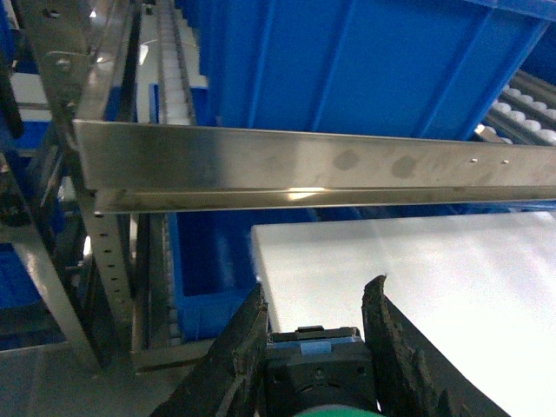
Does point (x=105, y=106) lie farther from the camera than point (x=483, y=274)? No
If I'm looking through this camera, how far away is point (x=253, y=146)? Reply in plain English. Around 31.7 cm.
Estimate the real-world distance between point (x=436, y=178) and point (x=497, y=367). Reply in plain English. Best guess: 23.7 cm.
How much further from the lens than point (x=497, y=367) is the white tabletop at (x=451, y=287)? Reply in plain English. Estimated 6.8 cm.
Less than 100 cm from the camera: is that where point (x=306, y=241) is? Yes
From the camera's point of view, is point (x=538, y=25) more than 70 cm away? No
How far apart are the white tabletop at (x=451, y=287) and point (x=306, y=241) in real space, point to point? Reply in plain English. Just about 21.2 cm.
